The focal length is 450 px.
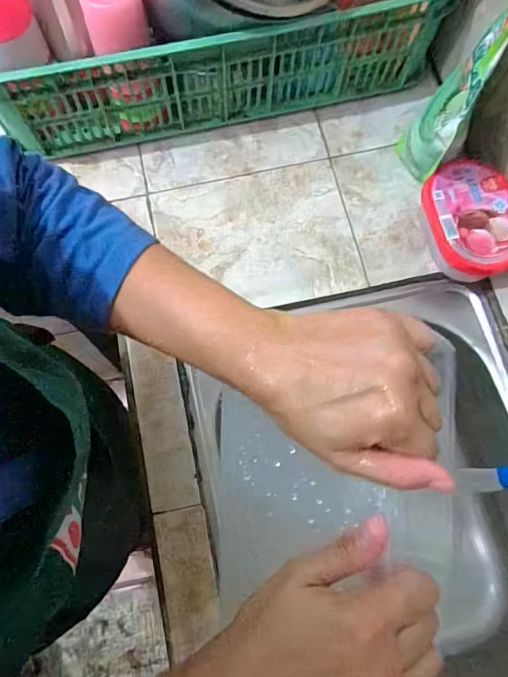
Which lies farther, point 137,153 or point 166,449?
point 137,153

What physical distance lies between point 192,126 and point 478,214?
382 millimetres

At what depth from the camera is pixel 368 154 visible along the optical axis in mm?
632

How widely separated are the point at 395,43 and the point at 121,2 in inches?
12.89

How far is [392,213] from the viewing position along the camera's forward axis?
1.973ft

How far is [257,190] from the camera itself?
2.008 feet

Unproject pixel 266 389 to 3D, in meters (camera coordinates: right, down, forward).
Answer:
(0.007, 0.030, 0.263)

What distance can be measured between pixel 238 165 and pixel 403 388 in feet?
1.568

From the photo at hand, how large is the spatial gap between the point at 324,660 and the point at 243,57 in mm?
582

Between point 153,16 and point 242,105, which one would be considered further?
point 242,105

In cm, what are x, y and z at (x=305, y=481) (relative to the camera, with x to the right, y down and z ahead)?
(3.2, 9.2, 28.9)

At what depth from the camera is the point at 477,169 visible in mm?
565

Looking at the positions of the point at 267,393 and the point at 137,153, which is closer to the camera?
the point at 267,393

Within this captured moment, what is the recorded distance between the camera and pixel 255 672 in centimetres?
23.4

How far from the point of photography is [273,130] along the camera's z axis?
634 millimetres

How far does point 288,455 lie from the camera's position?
29.7 centimetres

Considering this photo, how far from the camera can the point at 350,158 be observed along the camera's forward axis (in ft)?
2.066

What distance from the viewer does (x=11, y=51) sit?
1.864 feet

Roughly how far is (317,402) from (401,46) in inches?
21.55

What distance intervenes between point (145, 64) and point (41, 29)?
15.1 cm

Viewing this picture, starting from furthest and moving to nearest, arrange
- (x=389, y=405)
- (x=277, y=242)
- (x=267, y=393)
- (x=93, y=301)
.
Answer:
1. (x=277, y=242)
2. (x=93, y=301)
3. (x=267, y=393)
4. (x=389, y=405)

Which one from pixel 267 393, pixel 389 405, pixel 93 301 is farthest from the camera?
pixel 93 301

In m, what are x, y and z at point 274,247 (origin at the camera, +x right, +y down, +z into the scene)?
(0.025, -0.116, 0.588)
